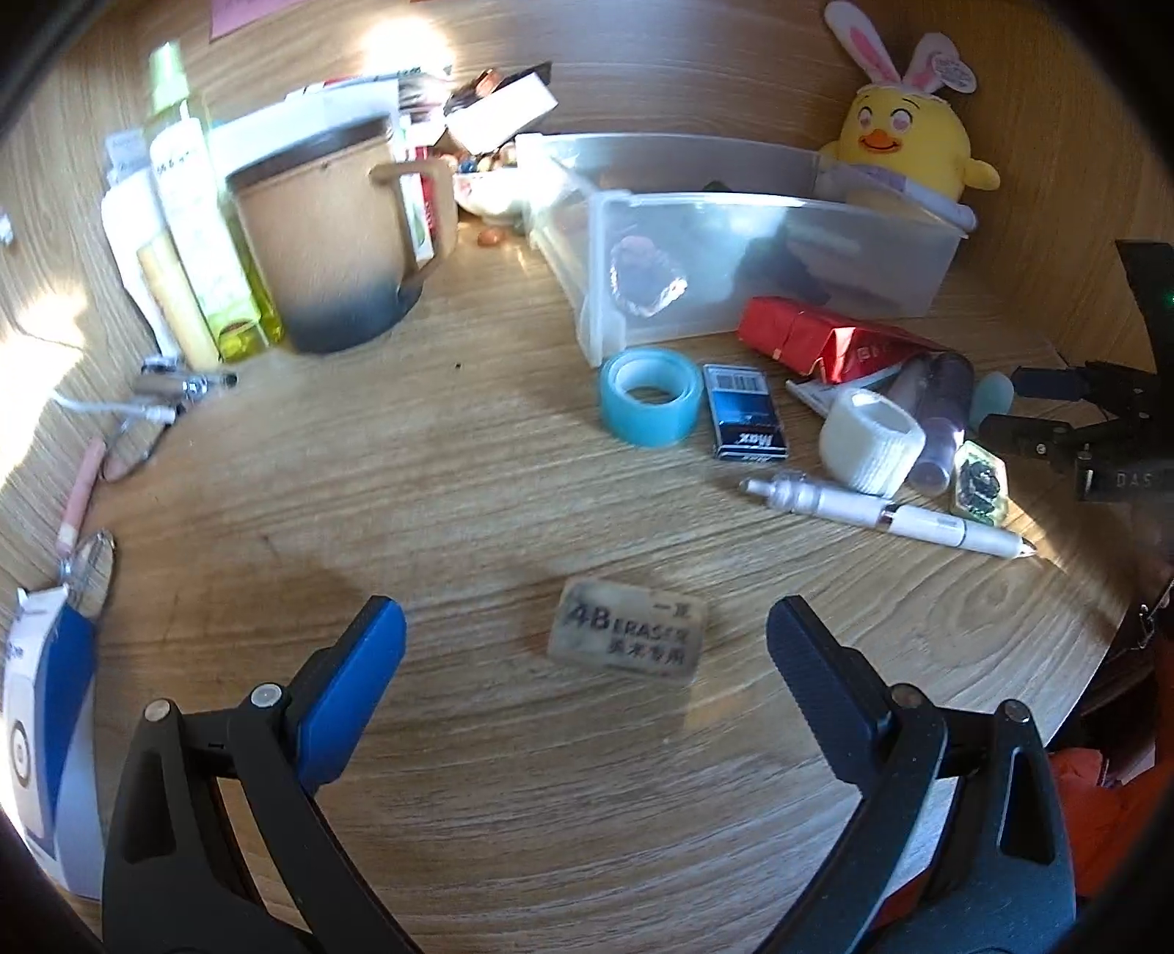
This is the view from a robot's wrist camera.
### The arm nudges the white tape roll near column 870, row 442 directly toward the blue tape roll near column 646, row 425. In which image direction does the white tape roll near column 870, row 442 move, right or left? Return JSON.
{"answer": "left"}

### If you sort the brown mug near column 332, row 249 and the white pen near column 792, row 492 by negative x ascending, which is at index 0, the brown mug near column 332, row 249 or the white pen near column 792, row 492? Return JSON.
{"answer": "the white pen"}

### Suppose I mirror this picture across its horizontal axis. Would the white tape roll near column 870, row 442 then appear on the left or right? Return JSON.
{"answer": "right"}

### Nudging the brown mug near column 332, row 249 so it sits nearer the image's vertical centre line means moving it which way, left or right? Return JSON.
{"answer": "right"}

